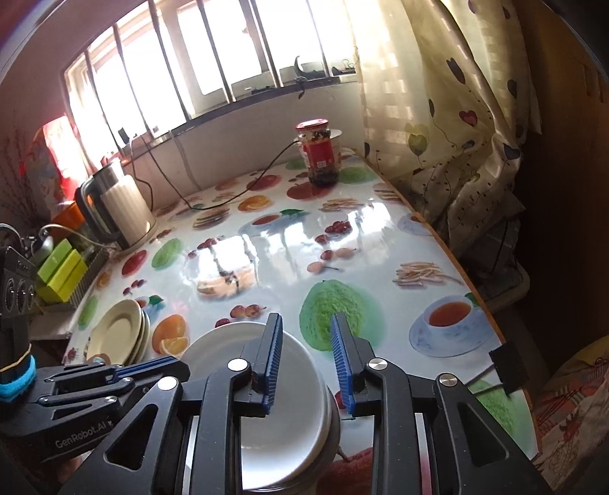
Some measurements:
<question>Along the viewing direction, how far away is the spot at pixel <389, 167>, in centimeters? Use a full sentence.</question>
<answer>In camera coordinates, the spot at pixel <389, 167> has a depth of 52.6 centimeters.</answer>
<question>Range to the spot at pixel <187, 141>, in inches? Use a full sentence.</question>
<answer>The spot at pixel <187, 141> appears at a camera distance of 22.5 inches.</answer>
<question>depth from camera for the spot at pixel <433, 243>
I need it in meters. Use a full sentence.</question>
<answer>Looking through the camera, the spot at pixel <433, 243> is about 0.280 meters away.</answer>
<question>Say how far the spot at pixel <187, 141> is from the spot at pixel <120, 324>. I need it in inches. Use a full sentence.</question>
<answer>A straight line from the spot at pixel <187, 141> to the spot at pixel <120, 324> would be 21.5 inches long.</answer>
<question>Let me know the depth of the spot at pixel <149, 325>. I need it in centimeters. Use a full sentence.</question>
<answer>Measured from the camera, the spot at pixel <149, 325> is 27.6 centimeters away.</answer>
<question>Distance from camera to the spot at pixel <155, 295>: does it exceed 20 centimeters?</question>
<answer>yes</answer>
